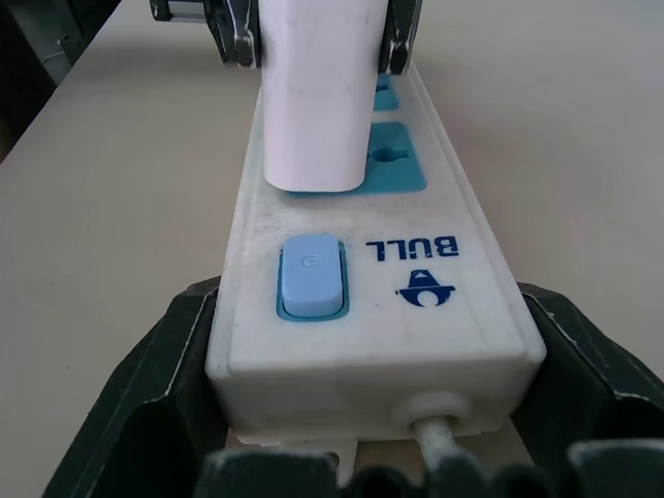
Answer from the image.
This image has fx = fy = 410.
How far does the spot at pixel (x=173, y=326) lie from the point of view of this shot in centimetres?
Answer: ~6.9 centimetres
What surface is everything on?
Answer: It is a plain, light beige tabletop.
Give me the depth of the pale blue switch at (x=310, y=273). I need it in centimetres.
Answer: ~7.3 centimetres
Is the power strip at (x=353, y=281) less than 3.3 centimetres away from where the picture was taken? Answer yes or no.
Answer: no
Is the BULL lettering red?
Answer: No, the BULL lettering is dark blue.
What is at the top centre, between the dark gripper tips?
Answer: It is a smooth white block with rounded corners, which looks like a plug or charger.
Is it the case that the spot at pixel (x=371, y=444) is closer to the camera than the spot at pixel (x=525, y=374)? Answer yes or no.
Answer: no
